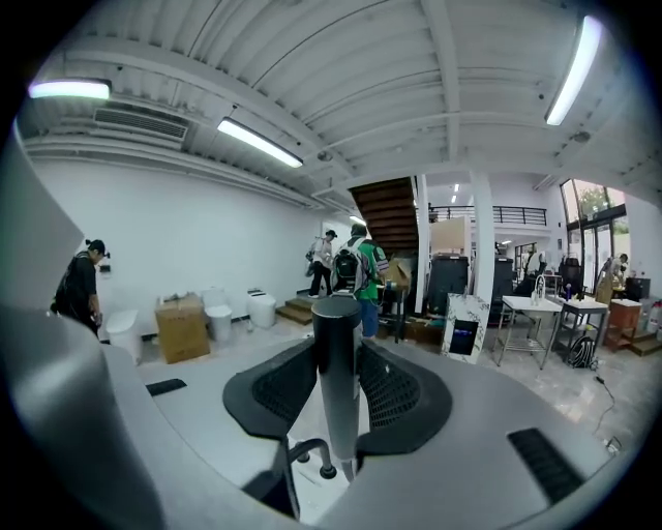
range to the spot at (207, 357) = 1426 millimeters
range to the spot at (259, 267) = 2998 millimeters
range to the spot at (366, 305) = 1466 millimeters
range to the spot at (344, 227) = 5670 millimeters
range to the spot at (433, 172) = 2055 millimeters
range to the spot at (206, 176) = 1895 millimeters
